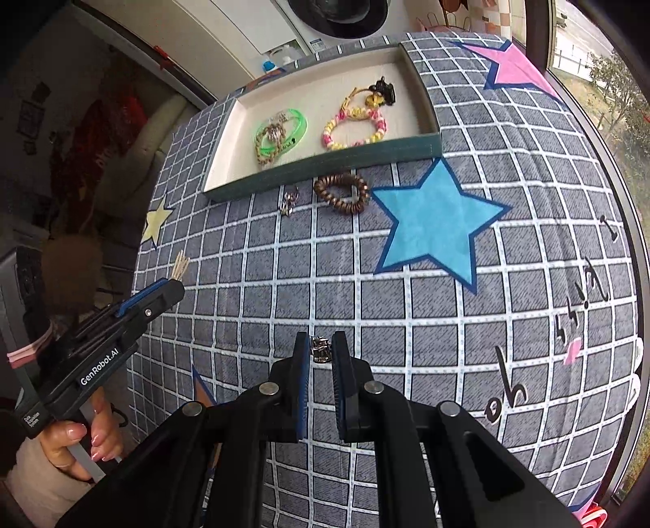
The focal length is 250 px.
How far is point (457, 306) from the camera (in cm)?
17.7
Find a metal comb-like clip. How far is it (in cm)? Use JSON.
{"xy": [321, 351], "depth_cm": 12.9}
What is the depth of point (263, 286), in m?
0.260
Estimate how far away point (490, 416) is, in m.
0.143
